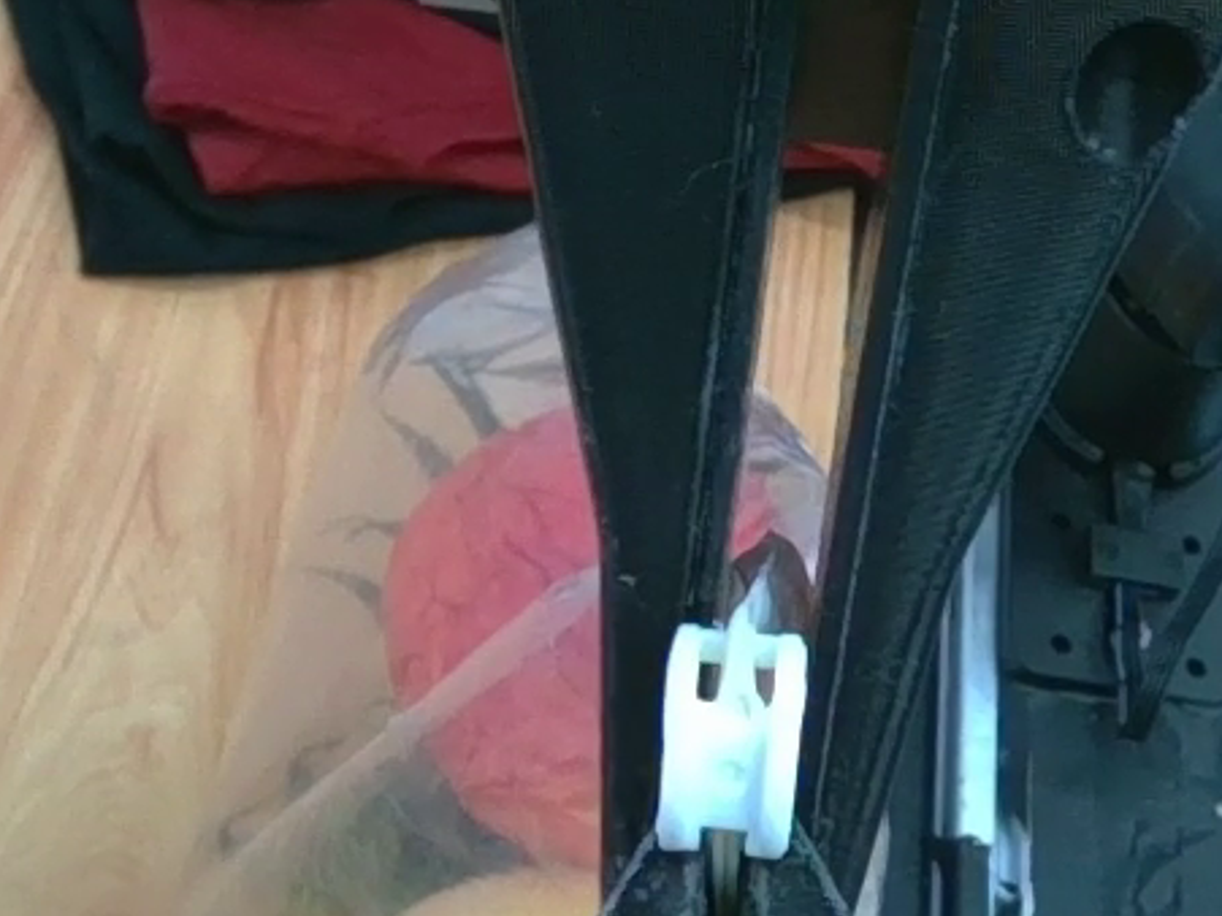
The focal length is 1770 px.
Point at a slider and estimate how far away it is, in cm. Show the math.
Position in the image: (722, 735)
Edge pixels: (723, 834), (742, 610)
Size in pixels = √((742 − 723)² + (834 − 610)²) = 225 px
Real size ≈ 1.8 cm
Depth = focal length × real size ÷ size in pixels = 1770 × 1.8 ÷ 225 = 14.2 cm
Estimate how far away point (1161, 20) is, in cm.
11.0
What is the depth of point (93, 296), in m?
0.490
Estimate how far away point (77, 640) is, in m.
0.443
